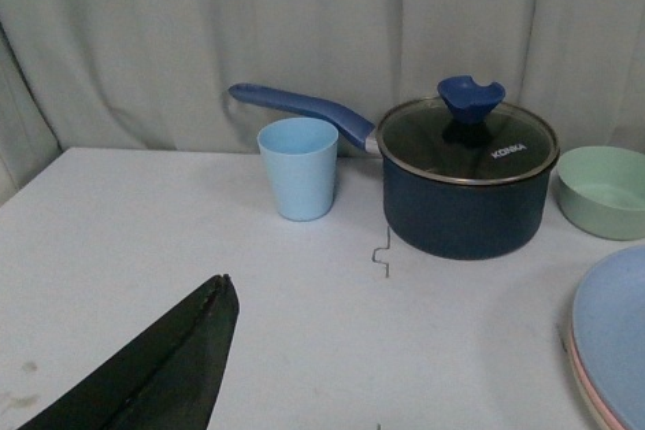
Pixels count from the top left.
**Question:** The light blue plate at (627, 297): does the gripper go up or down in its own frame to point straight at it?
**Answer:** Down.

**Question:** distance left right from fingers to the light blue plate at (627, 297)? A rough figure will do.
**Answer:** 18 cm to the right.

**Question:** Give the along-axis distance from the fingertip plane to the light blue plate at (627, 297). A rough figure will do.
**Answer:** 25 cm.

